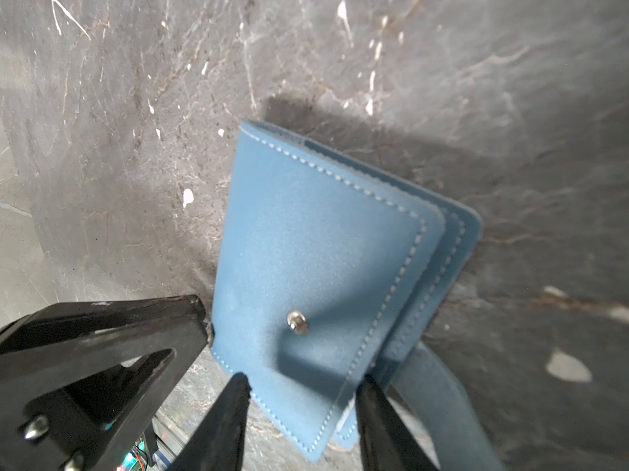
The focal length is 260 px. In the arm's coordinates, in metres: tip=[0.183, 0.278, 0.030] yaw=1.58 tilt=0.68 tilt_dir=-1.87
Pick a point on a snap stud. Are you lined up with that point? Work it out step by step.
Snap stud: at (297, 322)
Going straight down, the gripper lands at: (304, 383)
Error right in the image ~ -0.003 m
Error up in the image ~ 0.023 m
Image right, in the arm's axes = (cos(yaw), sin(yaw)) = (cos(1.58), sin(1.58)) = (-0.009, 1.000)
Image up, in the arm's axes = (-sin(yaw), cos(yaw)) = (-1.000, -0.009)
Move = error right * image right + error up * image up = -0.003 * (-0.009, 1.000) + 0.023 * (-1.000, -0.009) = (-0.023, -0.003) m
New position = tip + move = (0.183, 0.278) + (-0.023, -0.003) = (0.160, 0.275) m
Length of the move = sqrt((-0.023)**2 + (-0.003)**2) = 0.023 m
Lined up (within 0.02 m)? 0.023 >= 0.02, so no
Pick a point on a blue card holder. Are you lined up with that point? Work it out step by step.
Blue card holder: at (310, 252)
Going straight down, the gripper lands at: (304, 383)
Error right in the image ~ 0.002 m
Error up in the image ~ 0.048 m
Image right, in the arm's axes = (cos(yaw), sin(yaw)) = (cos(1.58), sin(1.58)) = (-0.009, 1.000)
Image up, in the arm's axes = (-sin(yaw), cos(yaw)) = (-1.000, -0.009)
Move = error right * image right + error up * image up = 0.002 * (-0.009, 1.000) + 0.048 * (-1.000, -0.009) = (-0.048, 0.002) m
New position = tip + move = (0.183, 0.278) + (-0.048, 0.002) = (0.135, 0.280) m
Length of the move = sqrt((-0.048)**2 + 0.002**2) = 0.048 m
Lined up (within 0.02 m)? 0.048 >= 0.02, so no
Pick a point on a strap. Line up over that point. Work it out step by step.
Strap: at (432, 391)
Going straight down, the gripper lands at: (304, 383)
Error right in the image ~ 0.039 m
Error up in the image ~ 0.012 m, after correcting for the viewing angle (in raw pixels, the point is below the landing spot)
Image right, in the arm's axes = (cos(yaw), sin(yaw)) = (cos(1.58), sin(1.58)) = (-0.009, 1.000)
Image up, in the arm's axes = (-sin(yaw), cos(yaw)) = (-1.000, -0.009)
Move = error right * image right + error up * image up = 0.039 * (-0.009, 1.000) + 0.012 * (-1.000, -0.009) = (-0.012, 0.039) m
New position = tip + move = (0.183, 0.278) + (-0.012, 0.039) = (0.171, 0.317) m
Length of the move = sqrt((-0.012)**2 + 0.039**2) = 0.041 m
Lined up to begin with (within 0.02 m)? 0.041 >= 0.02, so no
